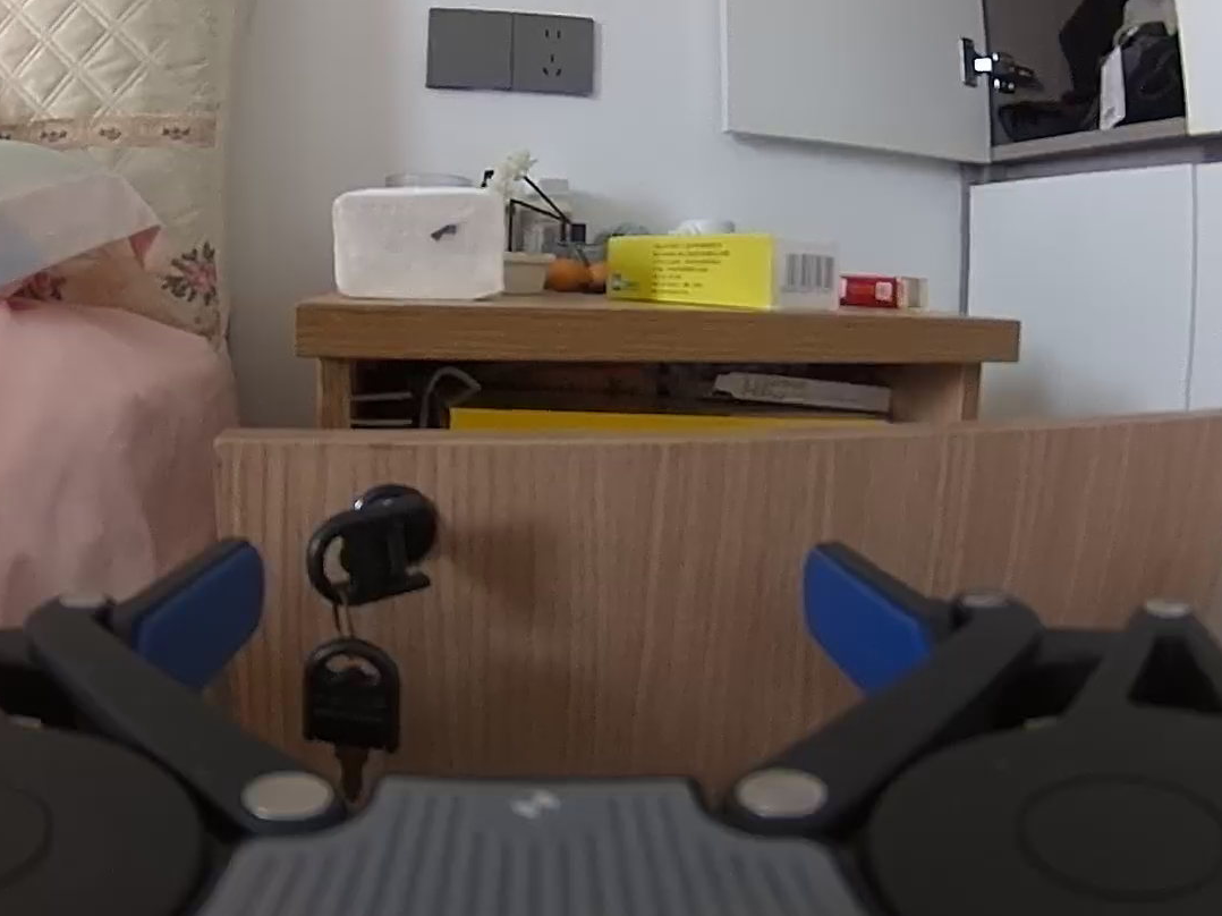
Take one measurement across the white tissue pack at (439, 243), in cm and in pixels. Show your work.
Actual span ≈ 9.1 cm
Edges: (333, 243), (505, 243)
Span in the image = 505 - 333 = 172 px
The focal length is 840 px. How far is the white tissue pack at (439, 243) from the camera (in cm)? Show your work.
Depth = focal length · actual span / span in the image = 840 · 9.1 / 172 = 44.4 cm
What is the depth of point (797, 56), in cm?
86.0
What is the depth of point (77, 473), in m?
0.322
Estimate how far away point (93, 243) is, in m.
0.476
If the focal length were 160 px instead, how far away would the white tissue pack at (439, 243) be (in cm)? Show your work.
Depth = focal length · actual span / span in the image = 160 · 9.1 / 172 = 8.5 cm
